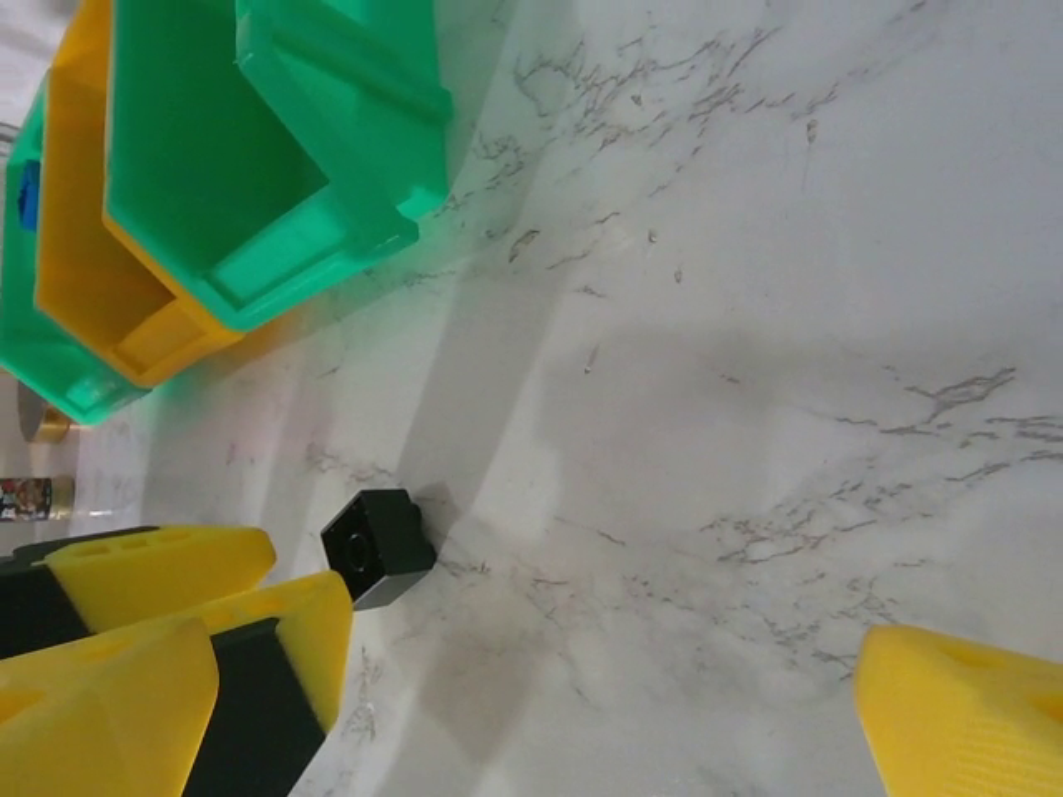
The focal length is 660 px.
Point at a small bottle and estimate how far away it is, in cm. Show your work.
Pixel: (27, 498)
Edge pixels: (37, 479), (37, 520)
Size in the image = 520 - 479 = 41 px
Actual size ≈ 3.5 cm
Depth = focal length × actual size / size in the image = 660 × 3.5 / 41 = 56.3 cm
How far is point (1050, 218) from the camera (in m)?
0.12
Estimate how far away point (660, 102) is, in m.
0.18
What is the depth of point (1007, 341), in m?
0.12
